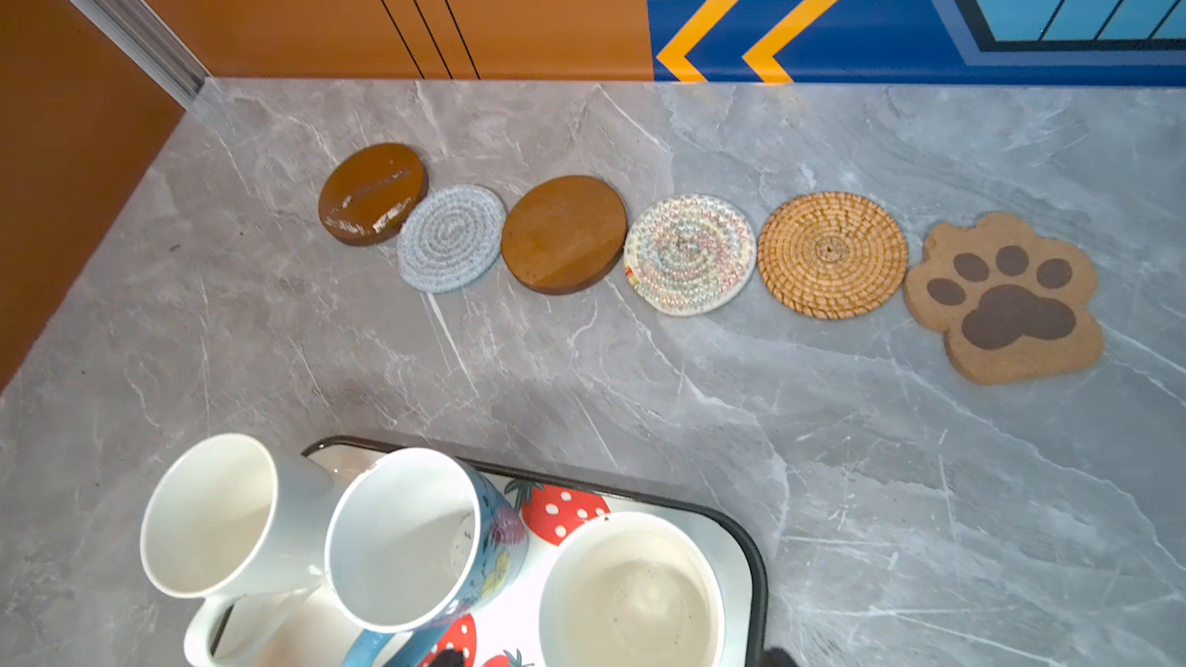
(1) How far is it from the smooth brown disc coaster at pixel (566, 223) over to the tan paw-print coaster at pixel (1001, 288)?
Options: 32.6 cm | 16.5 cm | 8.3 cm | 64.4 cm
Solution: 32.6 cm
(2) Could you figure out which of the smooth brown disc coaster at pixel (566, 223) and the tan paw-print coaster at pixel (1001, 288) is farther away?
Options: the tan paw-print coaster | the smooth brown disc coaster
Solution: the smooth brown disc coaster
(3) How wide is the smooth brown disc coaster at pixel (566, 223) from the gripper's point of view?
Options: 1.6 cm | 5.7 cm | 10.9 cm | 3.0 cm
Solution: 10.9 cm
